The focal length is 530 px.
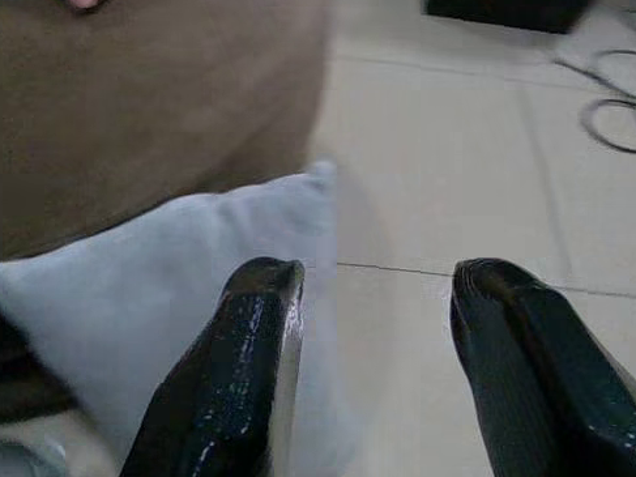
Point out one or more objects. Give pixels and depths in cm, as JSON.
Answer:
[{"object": "grey pillow", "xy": [180, 302], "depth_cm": 39.6}]

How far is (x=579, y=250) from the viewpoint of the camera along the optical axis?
86.2cm

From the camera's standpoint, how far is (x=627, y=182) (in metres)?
0.964

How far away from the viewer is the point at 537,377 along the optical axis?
0.209 ft

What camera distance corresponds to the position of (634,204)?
930 mm

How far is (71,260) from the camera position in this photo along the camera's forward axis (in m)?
0.382

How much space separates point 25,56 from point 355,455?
0.540 metres

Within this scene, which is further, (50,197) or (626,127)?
(626,127)

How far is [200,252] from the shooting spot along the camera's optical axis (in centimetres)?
40.2

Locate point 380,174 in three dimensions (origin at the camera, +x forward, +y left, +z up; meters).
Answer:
(0.929, -0.110, 0.112)

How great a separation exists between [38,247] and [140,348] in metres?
0.105

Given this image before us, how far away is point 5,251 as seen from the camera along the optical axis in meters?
0.388

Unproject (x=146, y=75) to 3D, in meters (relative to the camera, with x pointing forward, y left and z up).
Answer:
(0.461, 0.147, 0.141)

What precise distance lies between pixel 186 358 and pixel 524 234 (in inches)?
34.76

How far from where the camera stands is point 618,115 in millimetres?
1089

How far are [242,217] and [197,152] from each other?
0.091 meters

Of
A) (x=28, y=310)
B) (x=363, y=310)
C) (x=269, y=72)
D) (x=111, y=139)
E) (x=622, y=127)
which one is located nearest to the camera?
(x=28, y=310)

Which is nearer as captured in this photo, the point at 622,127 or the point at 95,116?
the point at 95,116
